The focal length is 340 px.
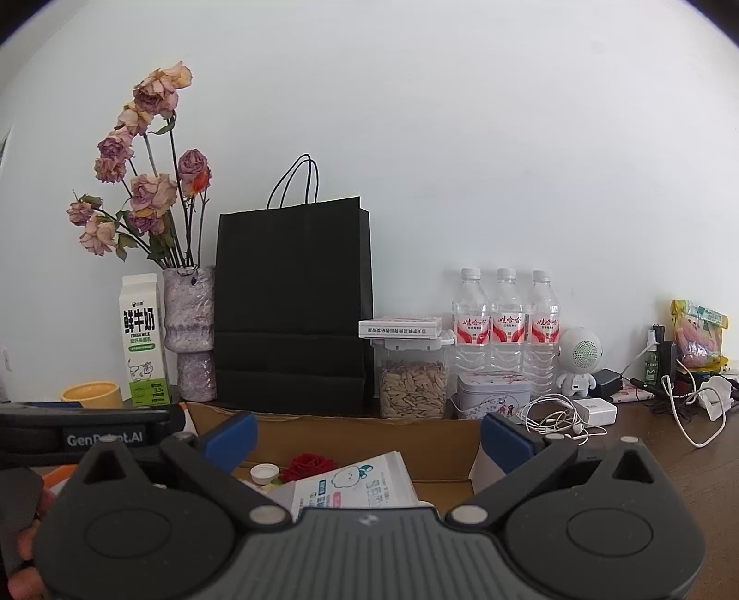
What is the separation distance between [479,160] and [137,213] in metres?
0.59

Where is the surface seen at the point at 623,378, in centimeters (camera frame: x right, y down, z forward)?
(49.0, 8.8, 52.9)

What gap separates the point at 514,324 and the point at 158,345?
1.974ft

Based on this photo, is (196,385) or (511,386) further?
(196,385)

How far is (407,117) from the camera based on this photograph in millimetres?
550

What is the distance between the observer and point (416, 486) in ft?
1.02

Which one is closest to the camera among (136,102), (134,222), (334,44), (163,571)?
(163,571)

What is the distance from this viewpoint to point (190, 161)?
426 millimetres

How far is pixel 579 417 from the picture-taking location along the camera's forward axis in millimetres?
430

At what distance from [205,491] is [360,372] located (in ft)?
1.44

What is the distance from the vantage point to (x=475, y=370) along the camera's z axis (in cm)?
52.8

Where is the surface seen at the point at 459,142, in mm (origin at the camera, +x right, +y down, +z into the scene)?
(162, -348, 544)

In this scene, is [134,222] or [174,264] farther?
[174,264]

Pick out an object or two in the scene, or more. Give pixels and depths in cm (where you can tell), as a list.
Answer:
- small tin [493,397]: 45.5 cm
- white speaker [579,360]: 49.8 cm
- dark wooden counter [720,466]

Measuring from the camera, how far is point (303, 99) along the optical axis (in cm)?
57.0

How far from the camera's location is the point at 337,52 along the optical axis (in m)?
0.55

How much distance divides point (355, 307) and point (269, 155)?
378 mm

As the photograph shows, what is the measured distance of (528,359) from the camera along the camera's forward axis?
52.8cm
